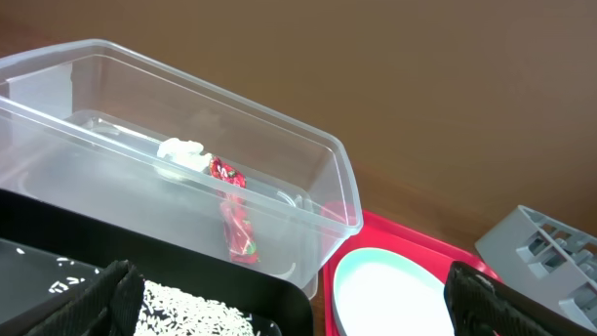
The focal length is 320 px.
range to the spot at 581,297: 15.8 in
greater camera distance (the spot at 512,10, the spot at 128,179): the spot at 512,10
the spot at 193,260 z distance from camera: 9.8 in
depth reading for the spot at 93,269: 9.5 in
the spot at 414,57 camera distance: 21.5 in
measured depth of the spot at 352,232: 10.1 in
